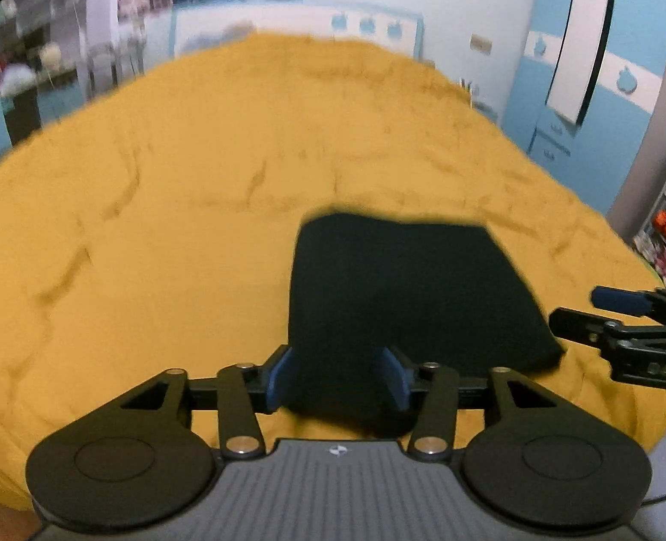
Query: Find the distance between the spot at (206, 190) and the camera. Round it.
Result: It's about 43 centimeters away.
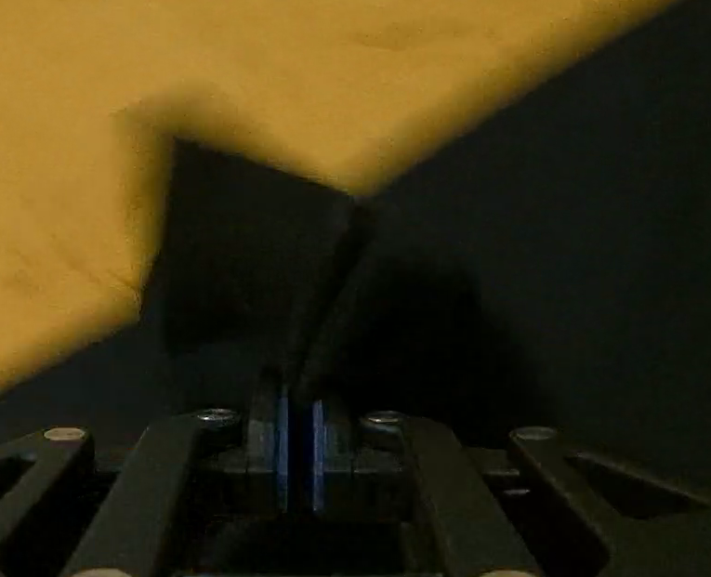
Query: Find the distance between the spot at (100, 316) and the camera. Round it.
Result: It's about 32 centimeters away.
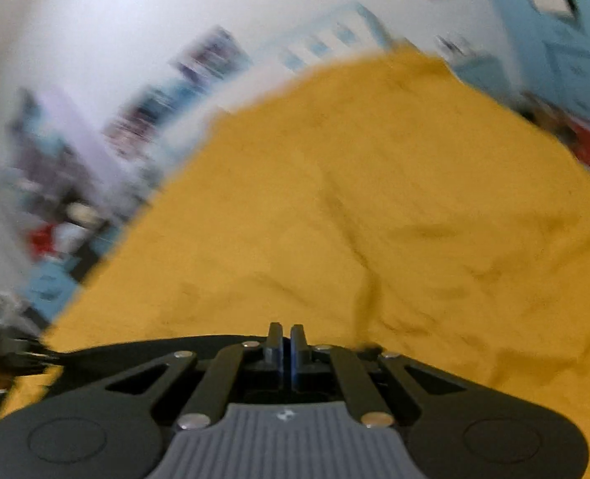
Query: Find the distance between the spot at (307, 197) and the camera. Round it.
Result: It's about 61 centimeters away.
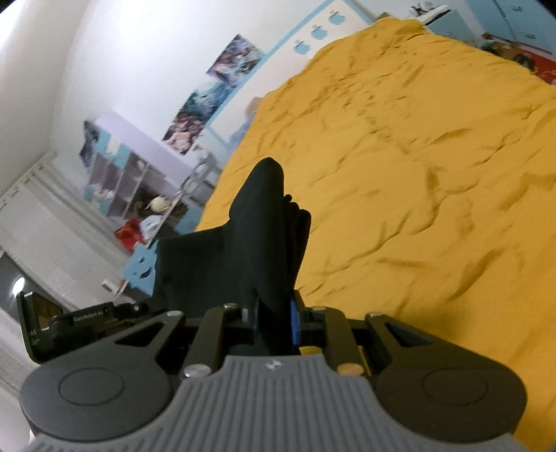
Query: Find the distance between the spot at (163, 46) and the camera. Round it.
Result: It's about 158 centimeters away.
